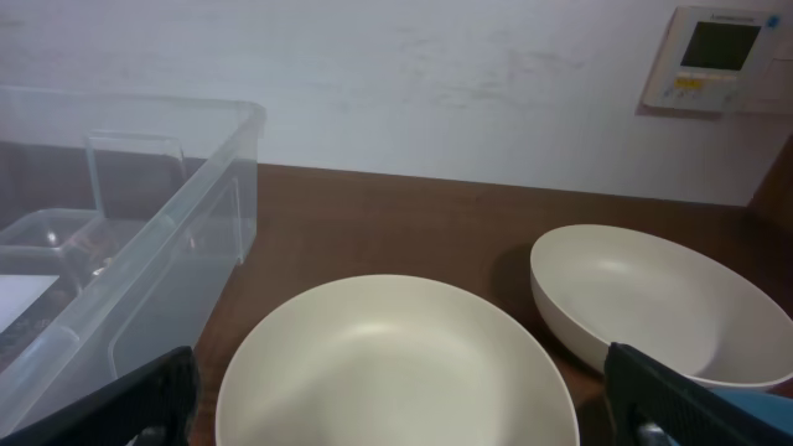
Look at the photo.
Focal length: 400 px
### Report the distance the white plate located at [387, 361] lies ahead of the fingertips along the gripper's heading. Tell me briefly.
Approx. 166 millimeters.

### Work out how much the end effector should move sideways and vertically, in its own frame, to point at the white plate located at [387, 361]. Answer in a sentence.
Move the gripper 5 millimeters left and 156 millimeters down.

